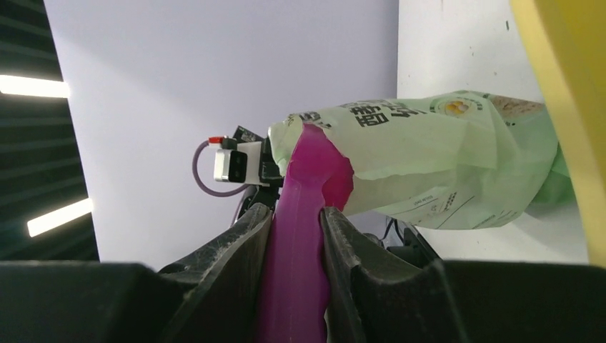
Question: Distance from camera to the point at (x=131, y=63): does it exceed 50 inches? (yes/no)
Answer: No

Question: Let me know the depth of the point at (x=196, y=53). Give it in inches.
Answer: About 32.9 inches

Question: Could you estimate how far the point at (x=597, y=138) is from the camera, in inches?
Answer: About 4.5 inches

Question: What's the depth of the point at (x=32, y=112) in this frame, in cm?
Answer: About 251.4 centimeters

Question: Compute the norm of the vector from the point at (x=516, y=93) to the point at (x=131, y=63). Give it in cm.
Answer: About 89.7 centimeters

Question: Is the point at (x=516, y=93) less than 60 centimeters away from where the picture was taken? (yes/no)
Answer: Yes

